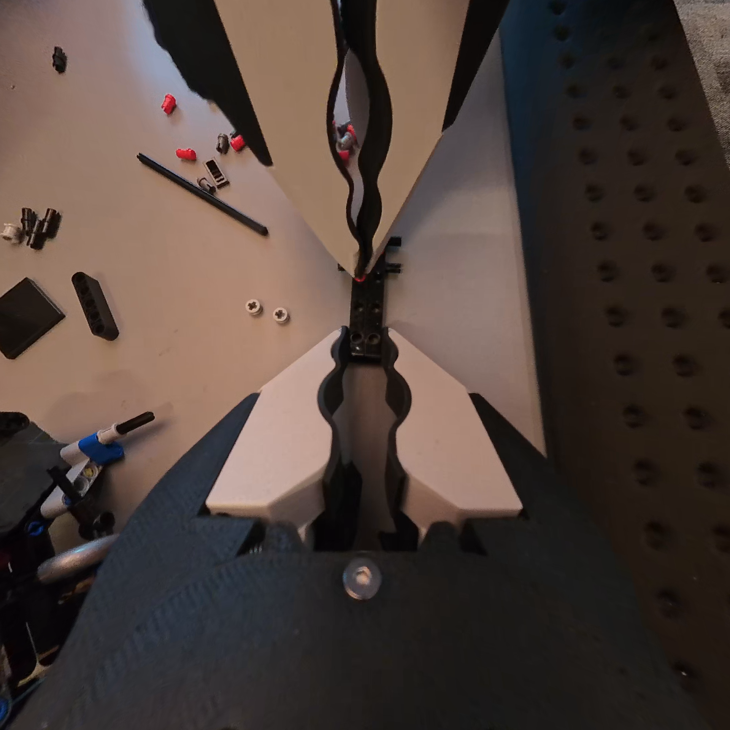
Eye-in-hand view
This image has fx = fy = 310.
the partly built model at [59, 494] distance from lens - 11.7 cm.
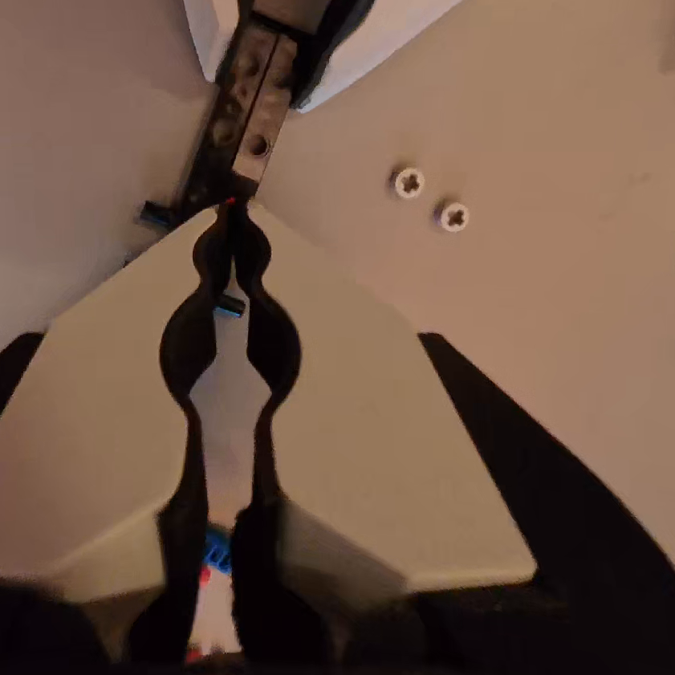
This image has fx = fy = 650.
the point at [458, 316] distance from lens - 18.4 cm.
